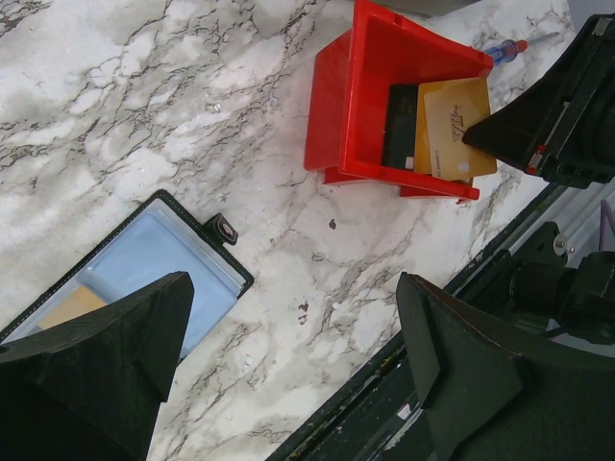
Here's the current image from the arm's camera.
Q: Is the red plastic bin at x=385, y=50 to your left, gripper-wise?
A: No.
Q: Distance from the jaw tips to the thin orange-gold card at x=455, y=103 along the approach axis? In m, please. No need to be exact. Leave out the unit.
A: 0.22
Q: How far are the fingers' ends from the blue screwdriver? In m, please. No need to be exact. Leave out the unit.
A: 0.41
Q: lateral offset of the thin orange-gold card at x=455, y=103 from the gripper fingers? In m, please. No need to be exact. Leave out the unit. Count right as positive.
A: 0.14
